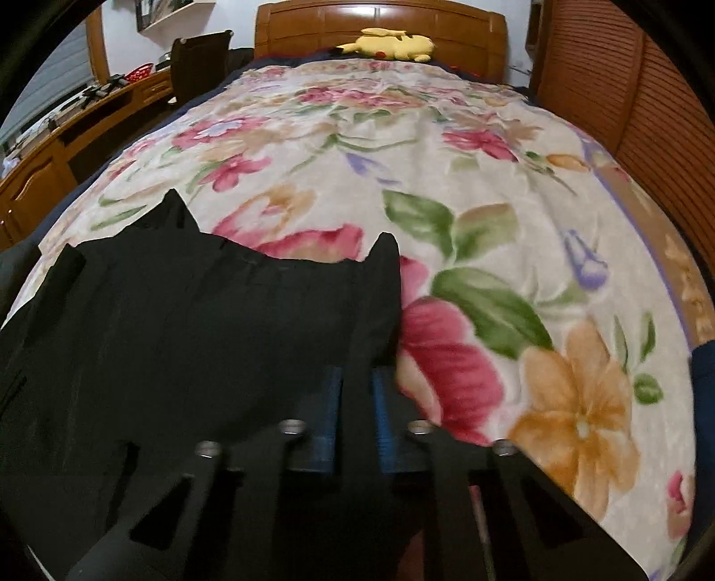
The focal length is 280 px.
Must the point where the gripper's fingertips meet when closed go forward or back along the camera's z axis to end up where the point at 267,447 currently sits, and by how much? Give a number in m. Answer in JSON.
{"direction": "back", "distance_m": 0.064}

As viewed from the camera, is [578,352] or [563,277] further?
[563,277]

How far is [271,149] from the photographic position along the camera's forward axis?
13.59 inches

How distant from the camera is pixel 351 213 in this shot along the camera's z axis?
248 millimetres

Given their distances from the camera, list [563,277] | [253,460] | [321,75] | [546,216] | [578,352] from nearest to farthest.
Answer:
[253,460] → [578,352] → [563,277] → [546,216] → [321,75]

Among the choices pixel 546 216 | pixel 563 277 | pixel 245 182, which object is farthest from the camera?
pixel 245 182

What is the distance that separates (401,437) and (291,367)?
0.07 metres

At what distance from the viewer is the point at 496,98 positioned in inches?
26.30

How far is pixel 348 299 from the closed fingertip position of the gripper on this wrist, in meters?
0.05

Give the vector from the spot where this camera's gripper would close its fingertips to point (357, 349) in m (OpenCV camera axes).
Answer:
(0.001, -0.014, 0.007)

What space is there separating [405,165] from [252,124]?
0.35 m

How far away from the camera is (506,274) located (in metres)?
0.20

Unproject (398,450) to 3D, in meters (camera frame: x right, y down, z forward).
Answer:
(0.013, 0.041, 0.070)

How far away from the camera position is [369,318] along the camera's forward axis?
0.15m

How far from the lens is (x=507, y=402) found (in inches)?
5.47

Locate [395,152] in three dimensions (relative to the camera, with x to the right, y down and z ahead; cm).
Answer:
(5.4, -19.8, 32.3)

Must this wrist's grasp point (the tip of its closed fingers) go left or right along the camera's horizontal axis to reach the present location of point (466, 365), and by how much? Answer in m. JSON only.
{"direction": "right", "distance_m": 0.067}

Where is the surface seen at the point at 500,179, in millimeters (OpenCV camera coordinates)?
(179, -151, 280)

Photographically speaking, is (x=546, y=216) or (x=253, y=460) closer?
(x=253, y=460)

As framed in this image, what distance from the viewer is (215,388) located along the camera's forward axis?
0.393 feet

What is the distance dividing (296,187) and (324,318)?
19.0 centimetres

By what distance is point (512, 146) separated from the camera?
1.178ft

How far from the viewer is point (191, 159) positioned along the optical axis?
35.5 centimetres

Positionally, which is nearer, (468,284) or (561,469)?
(561,469)

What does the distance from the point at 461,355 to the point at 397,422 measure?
95 mm

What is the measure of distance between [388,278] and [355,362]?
0.07 meters

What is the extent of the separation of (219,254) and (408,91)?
777 millimetres
